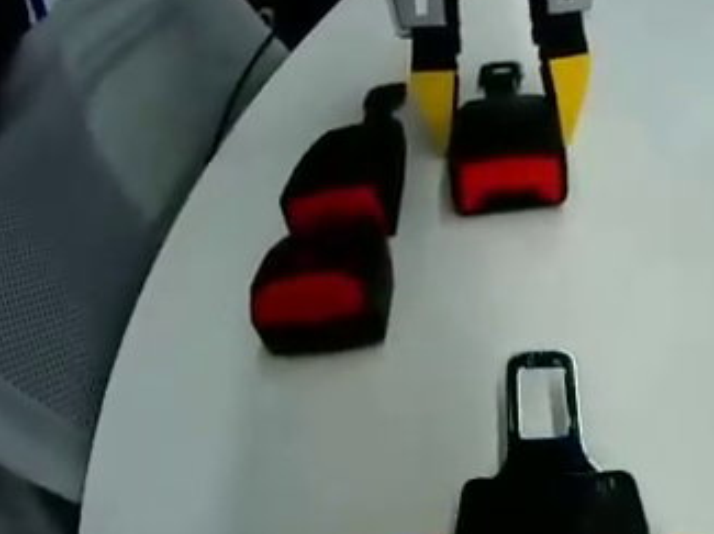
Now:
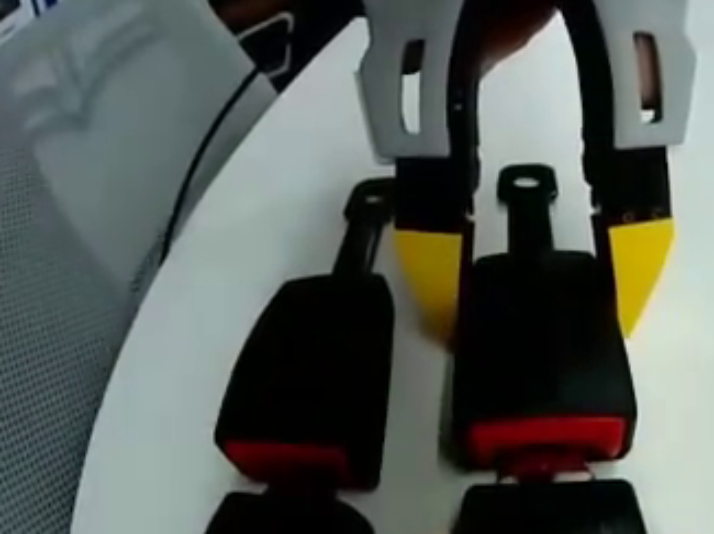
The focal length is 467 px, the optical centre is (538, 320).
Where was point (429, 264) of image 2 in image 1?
[433, 94]
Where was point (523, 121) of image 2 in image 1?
[496, 47]
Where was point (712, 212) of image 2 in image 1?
[641, 89]
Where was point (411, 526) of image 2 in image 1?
[417, 263]
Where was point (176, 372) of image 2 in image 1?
[230, 218]
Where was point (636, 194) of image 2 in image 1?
[564, 42]
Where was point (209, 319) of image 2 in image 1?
[257, 183]
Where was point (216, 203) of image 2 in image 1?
[253, 120]
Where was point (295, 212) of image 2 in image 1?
[322, 114]
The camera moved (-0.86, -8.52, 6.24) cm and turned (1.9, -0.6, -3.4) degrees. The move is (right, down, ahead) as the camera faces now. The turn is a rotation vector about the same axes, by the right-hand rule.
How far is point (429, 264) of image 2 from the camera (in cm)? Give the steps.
Match in image 1: (433, 94)
Lens distortion: too large to triangulate
Estimated depth ≈ 14.9 cm
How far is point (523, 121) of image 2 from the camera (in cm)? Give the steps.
Match in image 1: (496, 47)
Lens distortion: too large to triangulate
Estimated depth ≈ 27.1 cm
